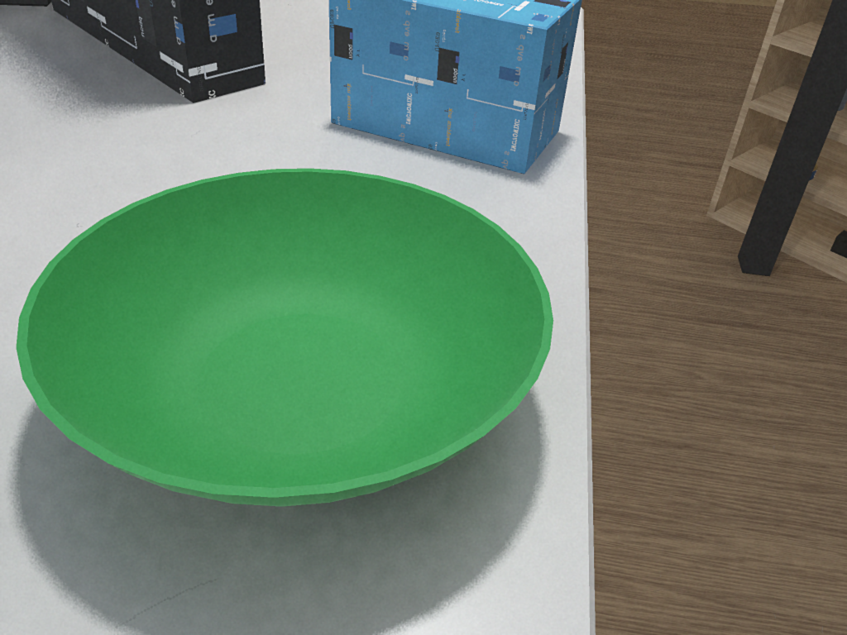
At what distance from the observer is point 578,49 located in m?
0.591

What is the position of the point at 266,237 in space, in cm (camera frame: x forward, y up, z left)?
(32.8, 3.3, 6.6)

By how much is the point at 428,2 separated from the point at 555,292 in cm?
16.9

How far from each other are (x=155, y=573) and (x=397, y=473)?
0.082 m

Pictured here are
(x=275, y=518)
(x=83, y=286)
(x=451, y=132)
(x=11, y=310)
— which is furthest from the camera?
(x=451, y=132)

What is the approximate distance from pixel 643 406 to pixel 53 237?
1322 millimetres

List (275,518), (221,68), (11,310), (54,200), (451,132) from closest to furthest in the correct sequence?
(275,518), (11,310), (54,200), (451,132), (221,68)

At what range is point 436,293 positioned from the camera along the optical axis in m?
0.313

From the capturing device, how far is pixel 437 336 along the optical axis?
0.303 m

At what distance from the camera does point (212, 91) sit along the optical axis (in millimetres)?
482

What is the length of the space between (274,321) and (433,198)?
81 mm

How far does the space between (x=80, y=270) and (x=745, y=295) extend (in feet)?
5.840

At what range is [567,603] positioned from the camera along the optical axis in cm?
22.7

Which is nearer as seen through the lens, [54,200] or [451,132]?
[54,200]

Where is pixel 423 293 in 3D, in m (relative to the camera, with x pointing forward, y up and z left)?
(0.316, 0.010, 0.000)

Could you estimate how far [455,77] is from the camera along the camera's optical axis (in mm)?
415

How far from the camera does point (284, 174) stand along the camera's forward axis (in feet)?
1.075

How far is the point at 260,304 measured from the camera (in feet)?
1.049

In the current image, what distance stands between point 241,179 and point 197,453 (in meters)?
0.123

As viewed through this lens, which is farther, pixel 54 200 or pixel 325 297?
pixel 54 200

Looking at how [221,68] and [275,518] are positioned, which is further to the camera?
[221,68]

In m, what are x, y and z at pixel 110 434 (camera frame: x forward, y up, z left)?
(0.236, -0.035, 0.094)

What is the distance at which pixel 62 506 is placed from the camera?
244mm
